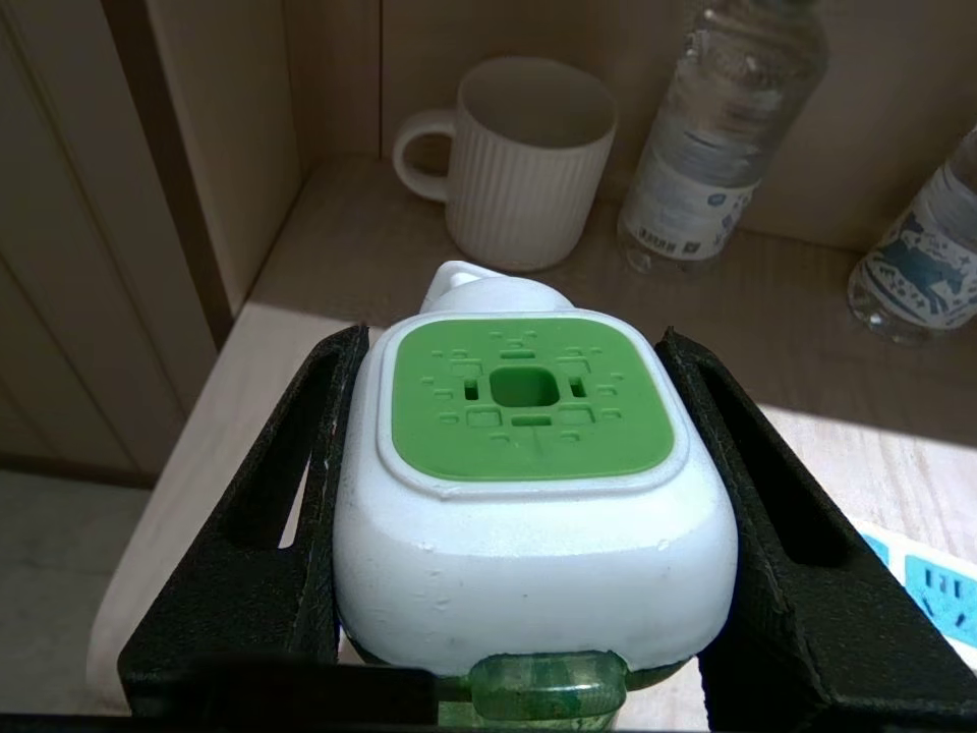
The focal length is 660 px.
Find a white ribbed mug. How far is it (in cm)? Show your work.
Position in the image: (525, 125)
Endpoints: (402, 123), (596, 188)
Apparent span = √((596 − 402)² + (188 − 123)²) = 205 px
True span ≈ 11.4 cm
Depth = focal length × true span / apparent span = 660 × 11.4 / 205 = 36.7 cm
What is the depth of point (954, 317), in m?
0.38
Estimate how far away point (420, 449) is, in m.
0.09
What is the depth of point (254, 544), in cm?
9.0
